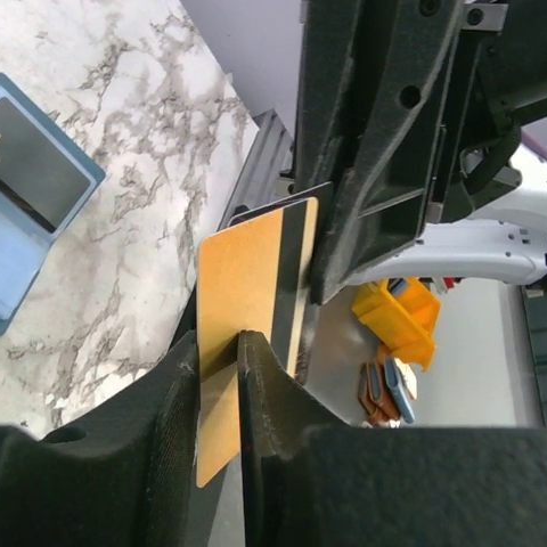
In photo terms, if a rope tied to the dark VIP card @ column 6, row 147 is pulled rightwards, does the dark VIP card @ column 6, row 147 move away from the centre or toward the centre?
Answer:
toward the centre
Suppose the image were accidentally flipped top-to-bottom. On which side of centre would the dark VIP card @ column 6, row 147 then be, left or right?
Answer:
left
